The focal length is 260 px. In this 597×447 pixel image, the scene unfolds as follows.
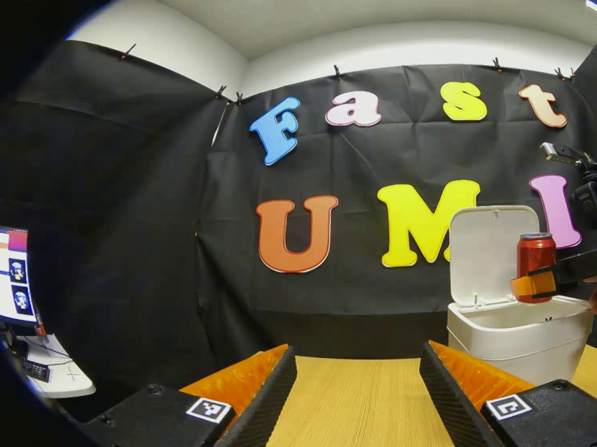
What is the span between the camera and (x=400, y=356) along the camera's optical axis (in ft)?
2.075

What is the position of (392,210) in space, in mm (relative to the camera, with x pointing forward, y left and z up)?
(755, -291, 48)

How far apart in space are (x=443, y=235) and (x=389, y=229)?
17.1cm

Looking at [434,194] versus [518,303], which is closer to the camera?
[518,303]

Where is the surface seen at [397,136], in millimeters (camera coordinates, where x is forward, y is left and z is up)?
(790, -324, 351)

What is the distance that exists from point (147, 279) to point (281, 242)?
482mm

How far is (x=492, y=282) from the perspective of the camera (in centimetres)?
32.5

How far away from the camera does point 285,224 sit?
34.55 inches

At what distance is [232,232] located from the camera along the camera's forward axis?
0.900m

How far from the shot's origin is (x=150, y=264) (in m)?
0.717

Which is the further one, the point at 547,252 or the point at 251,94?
the point at 251,94

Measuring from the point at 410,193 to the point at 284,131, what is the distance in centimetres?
55.9

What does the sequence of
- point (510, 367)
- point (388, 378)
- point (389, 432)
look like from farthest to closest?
point (388, 378), point (389, 432), point (510, 367)

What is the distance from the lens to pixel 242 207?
36.67 inches

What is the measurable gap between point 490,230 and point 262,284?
716 mm

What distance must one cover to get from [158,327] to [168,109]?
0.866 m

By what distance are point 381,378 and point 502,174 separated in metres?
0.808

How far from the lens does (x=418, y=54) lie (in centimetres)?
90.7

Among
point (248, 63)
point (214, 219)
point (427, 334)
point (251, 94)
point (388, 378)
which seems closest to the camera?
point (388, 378)

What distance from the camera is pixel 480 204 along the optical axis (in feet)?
2.112

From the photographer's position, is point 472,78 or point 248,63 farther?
point 248,63

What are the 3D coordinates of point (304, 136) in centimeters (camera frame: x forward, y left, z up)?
(92.0, -0.7, 37.7)

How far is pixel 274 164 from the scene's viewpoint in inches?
37.04
